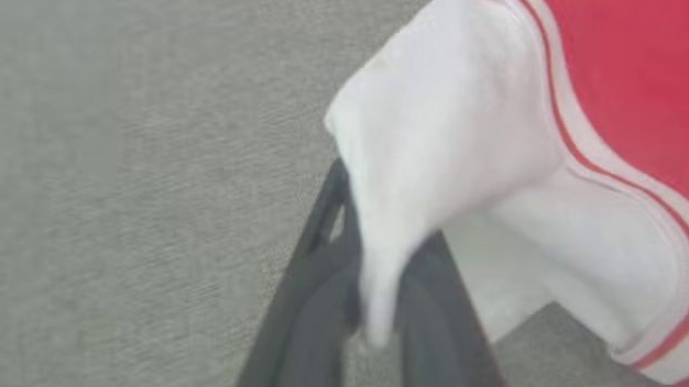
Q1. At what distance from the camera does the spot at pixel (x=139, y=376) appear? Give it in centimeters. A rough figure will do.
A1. 19 cm

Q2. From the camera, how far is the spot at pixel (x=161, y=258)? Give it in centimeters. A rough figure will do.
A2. 21 cm

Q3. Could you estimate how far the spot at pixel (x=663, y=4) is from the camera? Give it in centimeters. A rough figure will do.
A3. 21 cm

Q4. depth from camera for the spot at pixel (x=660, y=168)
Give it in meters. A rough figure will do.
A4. 0.18 m

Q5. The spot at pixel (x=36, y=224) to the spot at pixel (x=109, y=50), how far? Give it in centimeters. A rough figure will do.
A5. 9 cm

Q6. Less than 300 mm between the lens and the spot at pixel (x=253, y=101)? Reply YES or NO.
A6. YES

